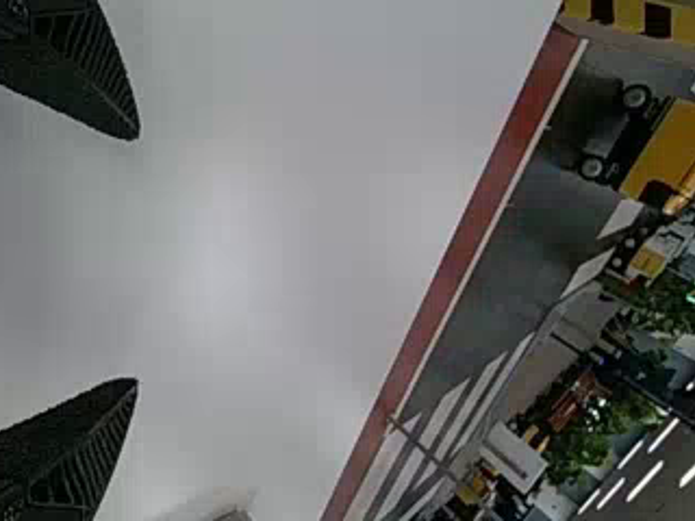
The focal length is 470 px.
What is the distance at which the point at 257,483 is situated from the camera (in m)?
0.503

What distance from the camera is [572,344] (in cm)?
748.0

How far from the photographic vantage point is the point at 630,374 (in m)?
7.654

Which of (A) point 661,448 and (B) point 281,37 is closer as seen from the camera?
(B) point 281,37

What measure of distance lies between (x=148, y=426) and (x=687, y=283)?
30.888 ft

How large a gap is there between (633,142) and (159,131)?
4.040 metres

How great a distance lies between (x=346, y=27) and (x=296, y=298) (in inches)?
7.72

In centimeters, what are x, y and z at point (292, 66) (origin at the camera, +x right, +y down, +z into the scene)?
(-2.9, -10.2, 24.5)

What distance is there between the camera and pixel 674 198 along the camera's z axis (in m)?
3.291

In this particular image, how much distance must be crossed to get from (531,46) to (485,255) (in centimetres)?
283.9

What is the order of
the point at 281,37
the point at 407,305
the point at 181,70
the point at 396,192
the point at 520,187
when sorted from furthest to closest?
1. the point at 520,187
2. the point at 407,305
3. the point at 396,192
4. the point at 281,37
5. the point at 181,70

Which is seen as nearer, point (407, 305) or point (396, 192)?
point (396, 192)

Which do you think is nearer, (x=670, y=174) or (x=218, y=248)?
(x=218, y=248)

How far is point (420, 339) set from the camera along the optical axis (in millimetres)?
3143

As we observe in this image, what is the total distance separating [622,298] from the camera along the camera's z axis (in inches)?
297.50

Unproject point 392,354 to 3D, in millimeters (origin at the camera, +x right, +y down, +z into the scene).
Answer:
(54, 117, 586)

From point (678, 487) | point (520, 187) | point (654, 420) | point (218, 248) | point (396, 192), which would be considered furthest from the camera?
point (654, 420)

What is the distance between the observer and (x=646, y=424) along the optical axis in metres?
8.100

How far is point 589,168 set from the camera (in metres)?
3.597

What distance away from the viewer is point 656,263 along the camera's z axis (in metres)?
7.317

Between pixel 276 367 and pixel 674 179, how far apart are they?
12.216ft

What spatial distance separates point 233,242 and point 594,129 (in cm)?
380.3

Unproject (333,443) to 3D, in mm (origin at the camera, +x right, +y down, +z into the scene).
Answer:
(-19, 239, 612)
